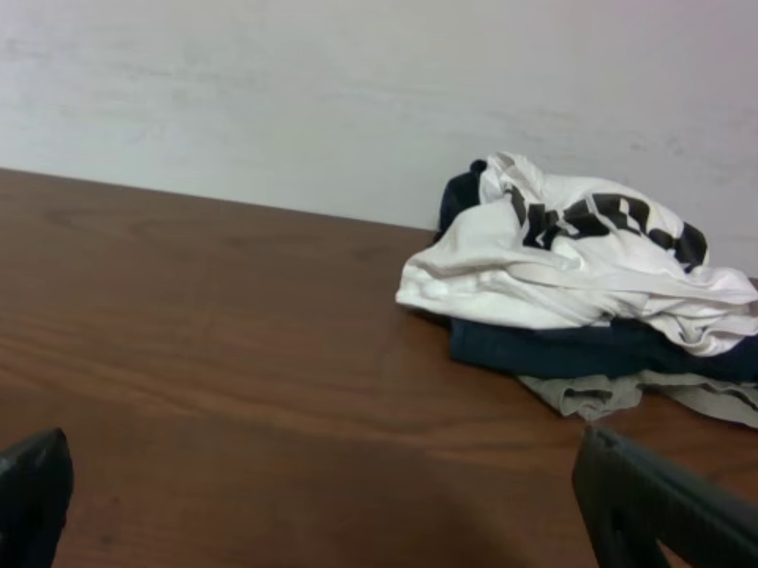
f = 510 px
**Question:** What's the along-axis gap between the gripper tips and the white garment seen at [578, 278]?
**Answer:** About 271 mm.

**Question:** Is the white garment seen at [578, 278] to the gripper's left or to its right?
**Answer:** Pretty sure it's right.

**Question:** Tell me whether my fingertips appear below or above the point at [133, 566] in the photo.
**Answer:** The fingertips appear above the point at [133, 566] in the photo.

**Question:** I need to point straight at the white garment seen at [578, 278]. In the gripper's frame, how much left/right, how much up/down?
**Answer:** It's 188 mm right and 82 mm down.

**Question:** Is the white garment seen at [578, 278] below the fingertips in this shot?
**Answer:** No.

